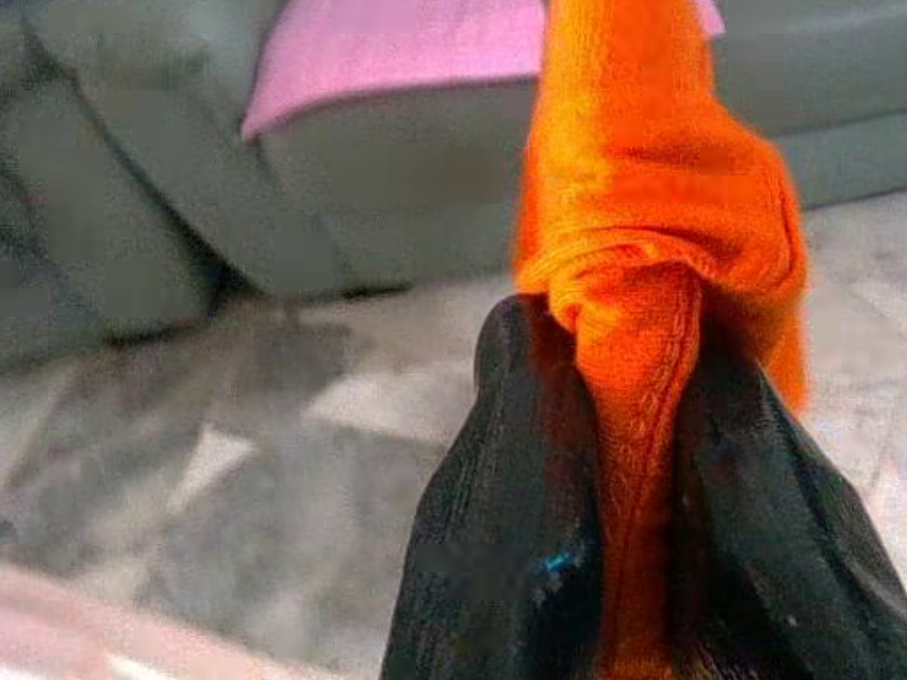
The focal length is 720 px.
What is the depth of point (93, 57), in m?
0.865
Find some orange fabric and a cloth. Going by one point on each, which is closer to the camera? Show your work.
Orange fabric: pixel (658, 216), depth ≈ 7.3 cm
Cloth: pixel (445, 13), depth ≈ 95.2 cm
Comparison: 7.3 < 95.2
Closer to the camera: orange fabric
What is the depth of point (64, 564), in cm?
97.0
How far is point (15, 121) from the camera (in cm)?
91.4
